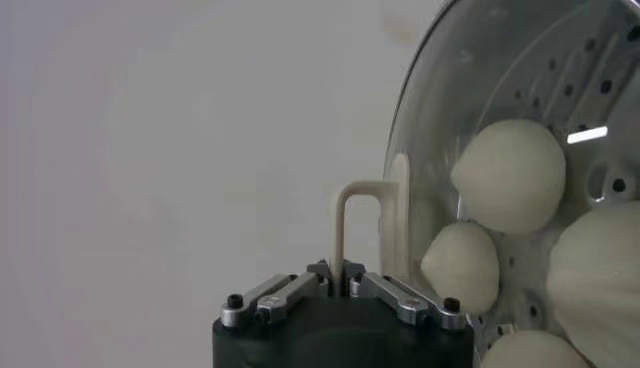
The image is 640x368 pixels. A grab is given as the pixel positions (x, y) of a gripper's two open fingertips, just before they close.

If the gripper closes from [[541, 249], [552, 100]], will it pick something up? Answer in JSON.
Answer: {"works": false, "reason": "slips"}

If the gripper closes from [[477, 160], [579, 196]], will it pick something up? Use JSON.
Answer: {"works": false, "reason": "blocked"}

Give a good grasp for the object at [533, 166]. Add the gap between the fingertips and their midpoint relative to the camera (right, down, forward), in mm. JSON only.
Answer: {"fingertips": [[485, 231], [537, 111]], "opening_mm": 89, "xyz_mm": [125, -6, 219]}

